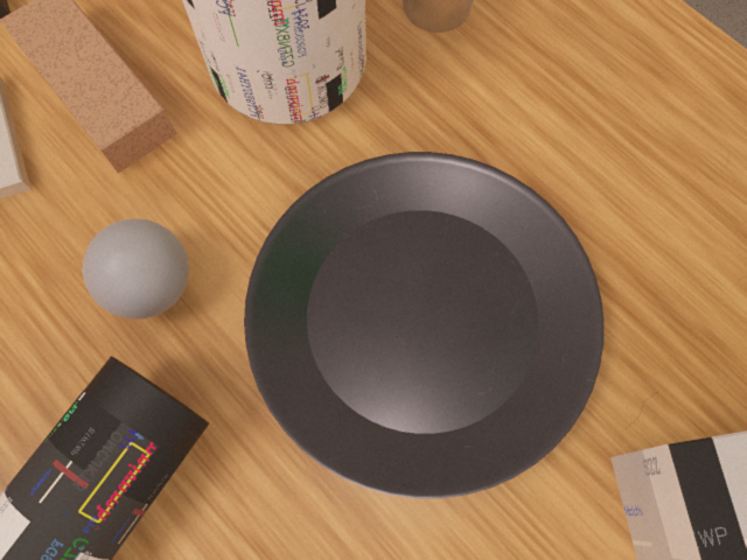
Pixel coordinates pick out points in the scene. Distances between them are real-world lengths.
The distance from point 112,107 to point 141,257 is 8.0 cm.
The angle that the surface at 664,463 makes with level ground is 90°.
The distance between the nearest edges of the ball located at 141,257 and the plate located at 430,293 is 2.4 cm.
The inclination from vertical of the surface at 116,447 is 72°.
